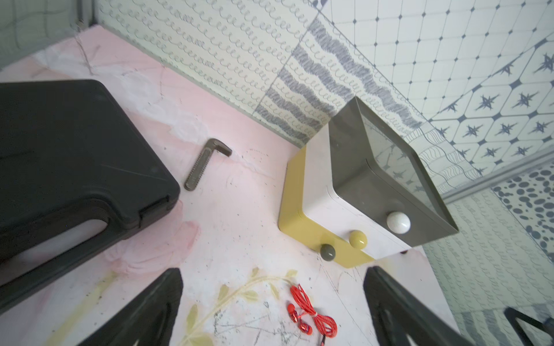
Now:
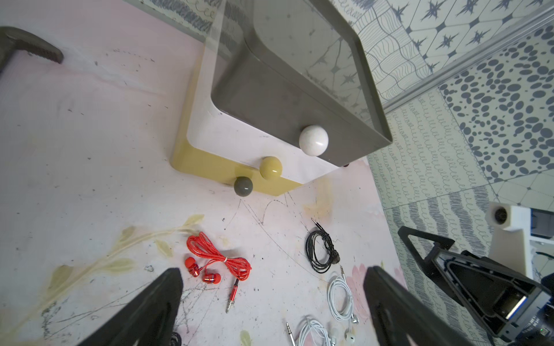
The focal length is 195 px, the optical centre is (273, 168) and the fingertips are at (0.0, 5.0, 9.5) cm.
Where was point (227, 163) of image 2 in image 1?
[322, 231]
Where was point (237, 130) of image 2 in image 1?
[343, 208]
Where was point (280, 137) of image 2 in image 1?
[370, 217]
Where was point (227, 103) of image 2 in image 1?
[343, 192]
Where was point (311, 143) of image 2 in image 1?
[398, 223]
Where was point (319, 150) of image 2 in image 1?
[404, 229]
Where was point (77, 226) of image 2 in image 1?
[231, 259]
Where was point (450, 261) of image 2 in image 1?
out of view
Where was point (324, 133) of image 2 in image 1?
[406, 218]
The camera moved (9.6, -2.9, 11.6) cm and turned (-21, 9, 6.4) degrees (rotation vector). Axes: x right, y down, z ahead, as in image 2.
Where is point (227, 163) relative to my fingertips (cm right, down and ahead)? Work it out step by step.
In image 1: (322, 231)
Lens distortion: small
Without the rotation = (322, 231) rotated by (21, -9, -6.4) degrees = (291, 153)
Parallax in x = 291 − 227 = 64 px
Pixels from centre = 291 − 273 = 18 px
Depth = (focal length × move right − pixels from centre × move ahead) / parallax = (195 × 9.6 − 18 × 11.6) / 64 = (1872 − 208.8) / 64 = 1663.2 / 64 = 26.0 cm
Right of the camera = (x − centre x) × depth / focal length = (227 − 273) × 26.0 / 195 = -6.1 cm
Down from the camera = (y − centre y) × depth / focal length = (163 − 168) × 26.0 / 195 = -0.7 cm
From the fingertips = (right, down, depth) − fingertips = (-6.1, -0.7, 26.0) − (0.0, 5.0, 9.5) = (-6.1, -5.7, 16.5) cm
If I closed now, would that point be between the fingertips? no
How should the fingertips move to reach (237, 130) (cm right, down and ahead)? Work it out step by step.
In image 1: (343, 208)
Lens distortion: small
Without the rotation = (343, 208) rotated by (21, -9, -6.4) degrees = (310, 129)
Parallax in x = 310 − 237 = 73 px
Pixels from centre = 310 − 273 = 37 px
Depth = (focal length × move right − pixels from centre × move ahead) / parallax = (195 × 9.6 − 37 × 11.6) / 73 = (1872 − 429.2) / 73 = 1442.8 / 73 = 19.8 cm
Right of the camera ≈ -3.6 cm
Down from the camera ≈ -3.6 cm
From the fingertips = (right, down, depth) − fingertips = (-3.6, -3.6, 19.8) − (0.0, 5.0, 9.5) = (-3.6, -8.6, 10.3) cm
If I closed now, would that point be between the fingertips? no
